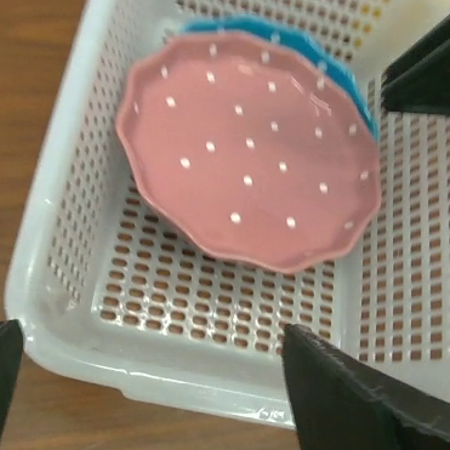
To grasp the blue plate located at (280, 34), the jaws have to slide right.
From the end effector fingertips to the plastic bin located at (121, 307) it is 17.4 centimetres.
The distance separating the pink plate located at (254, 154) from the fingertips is 22.7 centimetres.
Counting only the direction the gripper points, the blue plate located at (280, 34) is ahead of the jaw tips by 31.4 centimetres.
